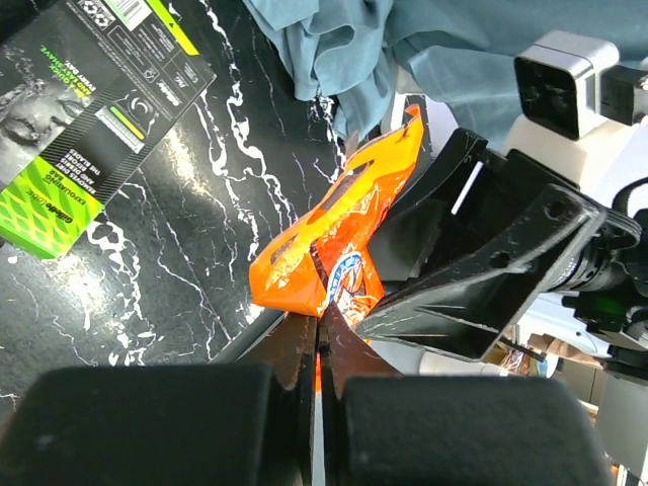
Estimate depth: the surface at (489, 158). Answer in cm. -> 22.6 cm
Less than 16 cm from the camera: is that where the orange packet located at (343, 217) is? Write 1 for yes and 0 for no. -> 1
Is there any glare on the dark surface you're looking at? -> Yes, bright patches of light are reflecting off the dark surface.
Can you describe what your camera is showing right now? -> A shiny orange packet is held at the tips of my dark gripper over a black, white-veined surface, with a black and green box, some blue-grey cloth and another robotic gripper nearby.
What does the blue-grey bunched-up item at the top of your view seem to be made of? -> It seems to be made of soft fabric.
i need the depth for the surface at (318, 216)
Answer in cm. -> 11.6 cm
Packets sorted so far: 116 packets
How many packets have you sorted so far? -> I have sorted 116 packets so far.
